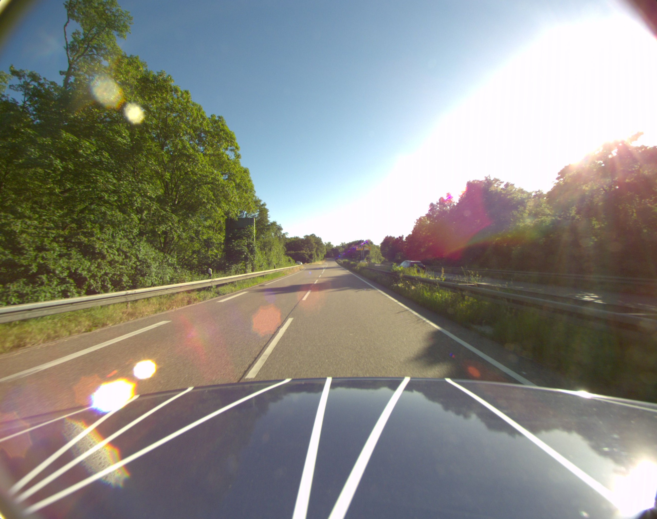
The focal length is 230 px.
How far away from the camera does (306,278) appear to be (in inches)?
842

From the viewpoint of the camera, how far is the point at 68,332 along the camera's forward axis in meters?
5.03

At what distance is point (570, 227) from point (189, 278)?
24766mm

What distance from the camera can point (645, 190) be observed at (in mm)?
12178

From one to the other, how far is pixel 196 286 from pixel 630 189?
23097 mm

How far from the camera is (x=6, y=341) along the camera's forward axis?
4211 mm

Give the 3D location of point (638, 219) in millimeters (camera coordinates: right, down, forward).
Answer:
(18320, -2540, 13699)

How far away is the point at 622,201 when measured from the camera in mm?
12873

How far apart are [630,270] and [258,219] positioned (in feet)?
191

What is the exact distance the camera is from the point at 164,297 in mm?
7874

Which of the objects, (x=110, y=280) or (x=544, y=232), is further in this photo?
(x=544, y=232)

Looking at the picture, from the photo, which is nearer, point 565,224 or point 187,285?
point 187,285

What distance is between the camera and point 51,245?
750 cm

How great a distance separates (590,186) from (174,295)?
27.7 metres

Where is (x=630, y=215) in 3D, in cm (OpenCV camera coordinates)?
(1805, -279, 1383)

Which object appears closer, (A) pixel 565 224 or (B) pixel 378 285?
(B) pixel 378 285

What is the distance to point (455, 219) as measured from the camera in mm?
32263

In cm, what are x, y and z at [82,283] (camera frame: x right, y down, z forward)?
(-858, 74, 800)

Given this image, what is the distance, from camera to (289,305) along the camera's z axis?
865 cm

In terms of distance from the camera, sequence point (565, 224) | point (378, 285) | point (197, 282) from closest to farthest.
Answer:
point (197, 282), point (378, 285), point (565, 224)

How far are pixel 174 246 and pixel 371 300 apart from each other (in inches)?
570

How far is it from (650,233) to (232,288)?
23593mm

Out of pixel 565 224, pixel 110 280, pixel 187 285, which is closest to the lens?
pixel 110 280
